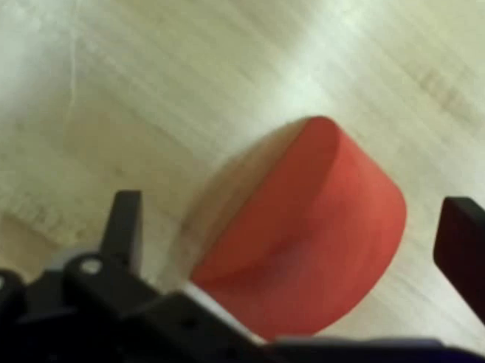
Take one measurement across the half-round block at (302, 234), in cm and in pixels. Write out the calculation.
Actual span ≈ 5.4 cm
Opposite edges: (251, 194), (371, 288)
Apparent span = √((371 − 251)² + (288 − 194)²) = 152 px
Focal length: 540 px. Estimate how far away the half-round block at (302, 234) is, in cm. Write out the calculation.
Distance = focal length × actual span ÷ apparent span = 540 × 5.4 ÷ 152 = 19.2 cm
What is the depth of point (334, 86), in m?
0.22
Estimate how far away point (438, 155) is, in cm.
23.6
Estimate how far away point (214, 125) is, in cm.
20.5
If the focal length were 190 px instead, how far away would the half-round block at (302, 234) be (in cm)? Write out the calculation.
Distance = focal length × actual span ÷ apparent span = 190 × 5.4 ÷ 152 = 6.8 cm
